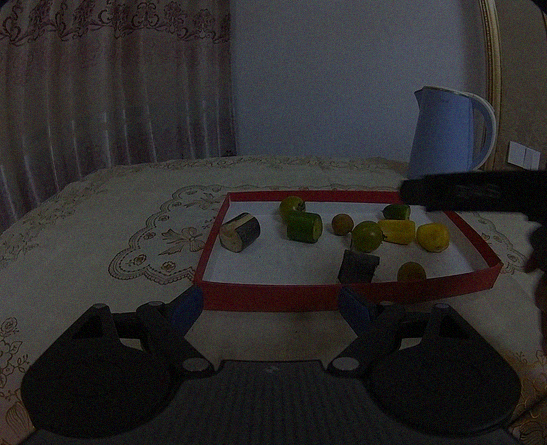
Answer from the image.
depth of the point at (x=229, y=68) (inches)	46
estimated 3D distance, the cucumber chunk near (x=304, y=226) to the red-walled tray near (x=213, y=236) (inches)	4
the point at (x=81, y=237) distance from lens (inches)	12
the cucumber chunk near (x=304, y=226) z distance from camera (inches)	11
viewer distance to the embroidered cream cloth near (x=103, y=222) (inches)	14
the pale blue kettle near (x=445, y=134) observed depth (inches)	16
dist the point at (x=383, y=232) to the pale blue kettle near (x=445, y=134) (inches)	13
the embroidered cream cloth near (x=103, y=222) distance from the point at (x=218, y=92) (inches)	44
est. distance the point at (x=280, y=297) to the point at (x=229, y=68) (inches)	53
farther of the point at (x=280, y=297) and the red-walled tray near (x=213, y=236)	red-walled tray near (x=213, y=236)
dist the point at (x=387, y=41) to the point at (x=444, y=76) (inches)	12
